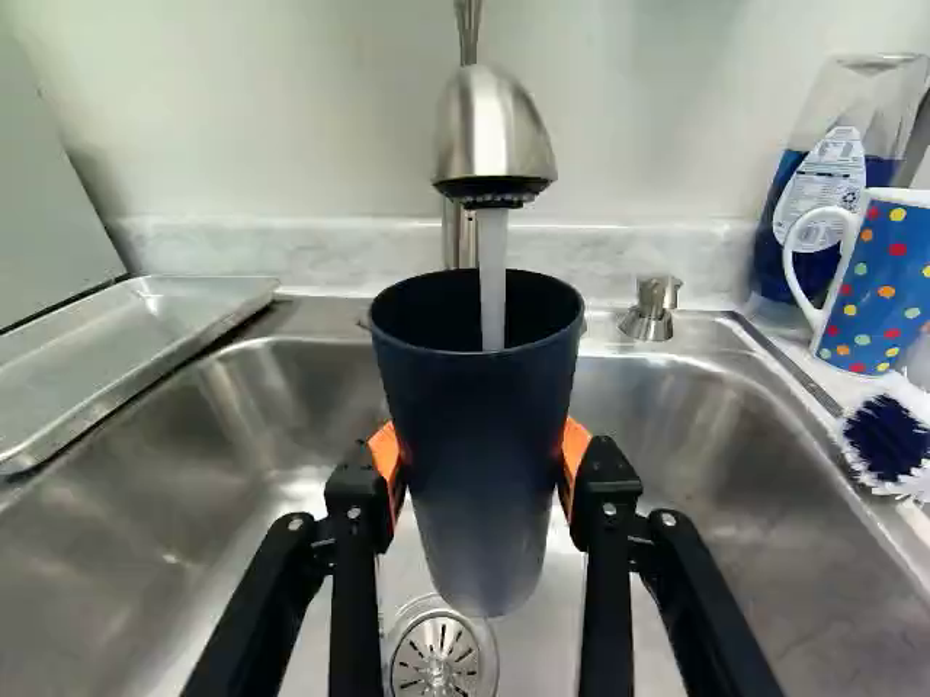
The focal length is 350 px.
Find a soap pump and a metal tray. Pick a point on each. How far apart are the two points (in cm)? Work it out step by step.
Soap pump: at (651, 311), depth ≈ 35.7 cm
Metal tray: at (122, 341), depth ≈ 37.8 cm
Offset across the image ≈ 57.4 cm
Depth offset = 37.8 - 35.7 = 2.1 cm
Distance = sqrt(offset across the image^2 + depth offset^2) = sqrt(57.4^2 + 2.1^2) = 57.4 cm
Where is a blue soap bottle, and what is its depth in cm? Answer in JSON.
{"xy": [785, 202], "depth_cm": 33.3}
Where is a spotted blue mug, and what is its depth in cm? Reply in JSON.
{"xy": [872, 283], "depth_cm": 26.8}
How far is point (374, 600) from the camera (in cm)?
9.7
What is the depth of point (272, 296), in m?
0.445
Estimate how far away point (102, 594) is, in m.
0.260
